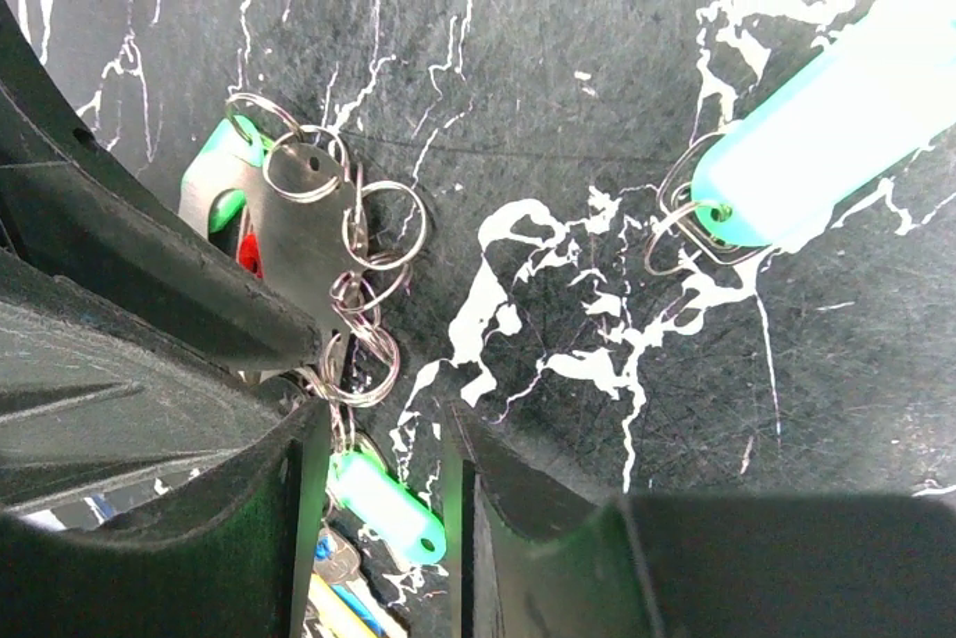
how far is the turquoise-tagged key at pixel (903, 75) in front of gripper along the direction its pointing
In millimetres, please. 11 mm.
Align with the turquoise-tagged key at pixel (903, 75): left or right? Right.
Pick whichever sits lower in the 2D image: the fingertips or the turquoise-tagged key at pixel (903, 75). The fingertips.
